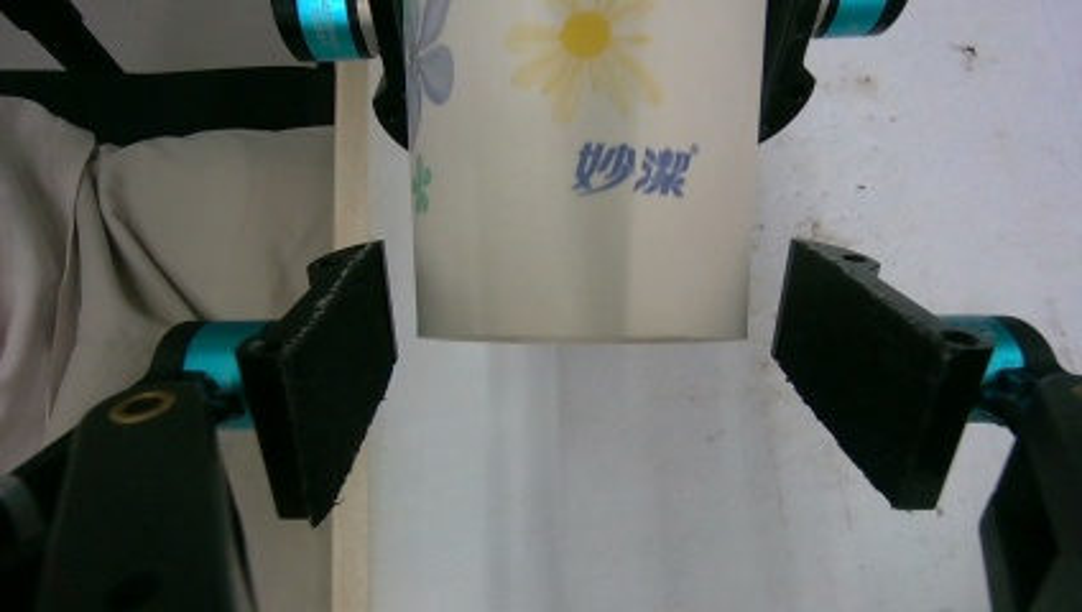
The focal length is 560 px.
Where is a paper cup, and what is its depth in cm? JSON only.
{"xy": [583, 98], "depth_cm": 7.4}
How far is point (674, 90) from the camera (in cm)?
7.5
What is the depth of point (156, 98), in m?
0.464
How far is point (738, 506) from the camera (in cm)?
19.2
